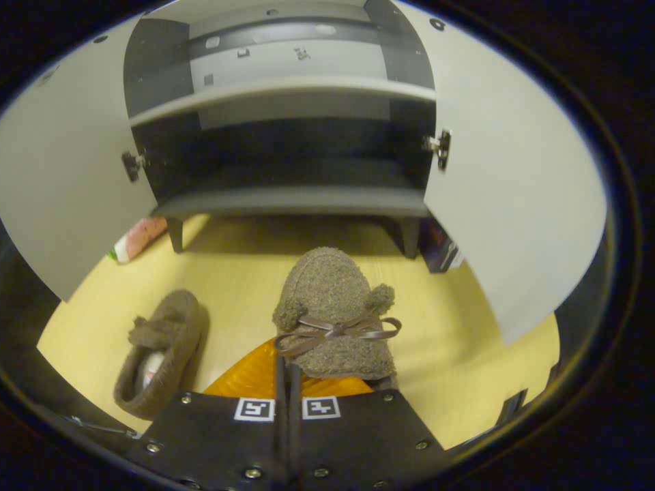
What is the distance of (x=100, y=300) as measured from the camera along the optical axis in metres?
0.26

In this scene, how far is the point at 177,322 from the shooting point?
20.6cm

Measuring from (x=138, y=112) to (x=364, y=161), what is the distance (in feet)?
1.73

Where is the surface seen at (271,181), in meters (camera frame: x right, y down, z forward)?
(-0.102, -0.139, 0.396)

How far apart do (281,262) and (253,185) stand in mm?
170

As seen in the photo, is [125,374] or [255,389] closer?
[255,389]

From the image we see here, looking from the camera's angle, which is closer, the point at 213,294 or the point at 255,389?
the point at 255,389

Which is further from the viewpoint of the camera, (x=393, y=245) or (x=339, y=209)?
(x=393, y=245)

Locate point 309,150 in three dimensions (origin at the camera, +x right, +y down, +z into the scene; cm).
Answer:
(-4.3, -32.2, 60.4)

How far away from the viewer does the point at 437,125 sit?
234 mm

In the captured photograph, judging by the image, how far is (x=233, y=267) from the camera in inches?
14.45

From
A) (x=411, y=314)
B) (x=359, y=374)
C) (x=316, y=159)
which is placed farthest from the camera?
(x=316, y=159)

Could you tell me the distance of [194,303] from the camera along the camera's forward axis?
0.815ft

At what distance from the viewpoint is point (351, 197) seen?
1.109 feet

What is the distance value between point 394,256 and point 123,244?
560 mm

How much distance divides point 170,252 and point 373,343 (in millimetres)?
456

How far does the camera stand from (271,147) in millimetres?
590

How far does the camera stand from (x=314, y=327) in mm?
120

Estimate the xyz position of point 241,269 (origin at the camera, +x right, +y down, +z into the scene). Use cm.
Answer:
(-15.1, 4.9, 36.5)

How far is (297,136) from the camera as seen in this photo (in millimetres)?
574

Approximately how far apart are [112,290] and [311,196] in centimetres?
45.7

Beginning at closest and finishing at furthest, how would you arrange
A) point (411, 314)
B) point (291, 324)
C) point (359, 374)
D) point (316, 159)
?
point (359, 374)
point (291, 324)
point (411, 314)
point (316, 159)

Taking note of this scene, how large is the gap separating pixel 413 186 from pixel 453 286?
0.724 ft
